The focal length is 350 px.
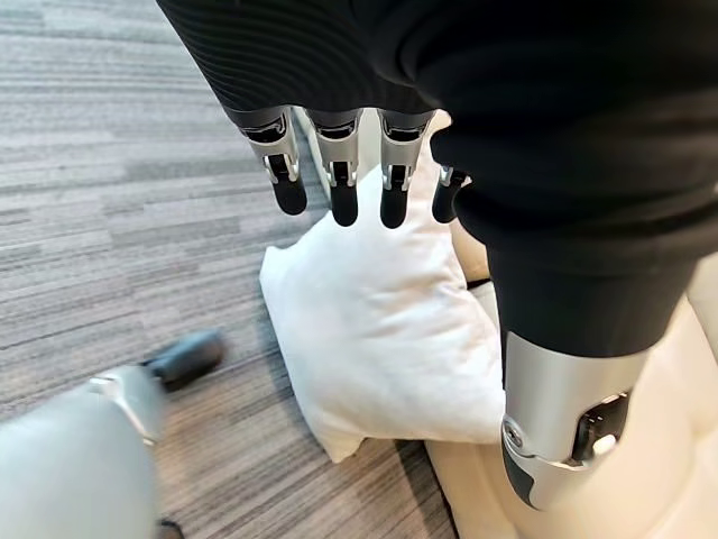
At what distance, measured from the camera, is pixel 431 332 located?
39.7 cm

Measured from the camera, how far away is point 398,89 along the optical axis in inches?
3.23

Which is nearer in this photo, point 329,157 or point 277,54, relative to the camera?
point 277,54

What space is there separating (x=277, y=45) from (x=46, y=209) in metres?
0.66

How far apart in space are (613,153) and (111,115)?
31.00 inches

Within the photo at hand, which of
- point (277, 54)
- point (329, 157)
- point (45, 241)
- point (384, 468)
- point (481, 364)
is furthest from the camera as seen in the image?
point (384, 468)

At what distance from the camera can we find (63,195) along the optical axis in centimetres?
54.7

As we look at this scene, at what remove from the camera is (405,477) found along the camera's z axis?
2.276 feet

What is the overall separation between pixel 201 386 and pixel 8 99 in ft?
1.79

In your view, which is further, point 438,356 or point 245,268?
point 245,268

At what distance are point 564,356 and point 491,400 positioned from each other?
35.7 centimetres

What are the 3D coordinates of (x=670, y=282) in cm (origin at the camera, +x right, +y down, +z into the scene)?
(4.1, -0.1, 4.7)

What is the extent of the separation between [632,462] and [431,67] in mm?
538

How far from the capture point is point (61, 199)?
545 mm

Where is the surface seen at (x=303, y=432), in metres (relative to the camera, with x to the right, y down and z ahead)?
(-0.111, 0.253, 0.621)

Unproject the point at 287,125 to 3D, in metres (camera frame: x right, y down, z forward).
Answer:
(-0.031, -0.065, 0.139)

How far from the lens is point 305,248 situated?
1.718 feet

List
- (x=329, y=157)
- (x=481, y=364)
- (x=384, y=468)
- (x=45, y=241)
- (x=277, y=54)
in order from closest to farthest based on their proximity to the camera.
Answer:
(x=277, y=54), (x=329, y=157), (x=481, y=364), (x=45, y=241), (x=384, y=468)

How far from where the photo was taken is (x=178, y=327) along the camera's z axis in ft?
1.86

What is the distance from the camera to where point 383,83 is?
0.261 ft

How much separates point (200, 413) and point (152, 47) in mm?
678

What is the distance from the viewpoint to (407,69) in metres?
0.06
